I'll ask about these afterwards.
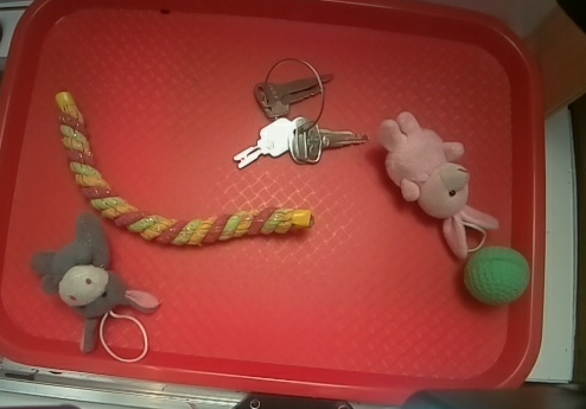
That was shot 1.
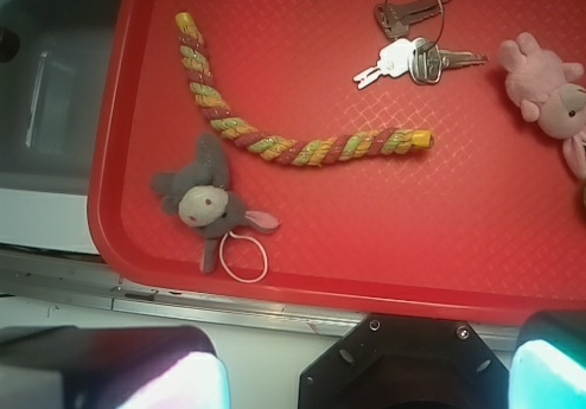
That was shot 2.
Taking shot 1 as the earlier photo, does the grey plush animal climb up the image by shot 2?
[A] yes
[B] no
A
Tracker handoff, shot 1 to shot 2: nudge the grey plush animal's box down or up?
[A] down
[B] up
B
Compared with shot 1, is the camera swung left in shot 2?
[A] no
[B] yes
B
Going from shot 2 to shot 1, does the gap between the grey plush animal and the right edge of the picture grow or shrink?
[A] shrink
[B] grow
B
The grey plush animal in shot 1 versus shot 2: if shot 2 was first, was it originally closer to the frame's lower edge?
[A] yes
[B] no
B
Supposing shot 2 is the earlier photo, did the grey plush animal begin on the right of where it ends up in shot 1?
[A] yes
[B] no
A
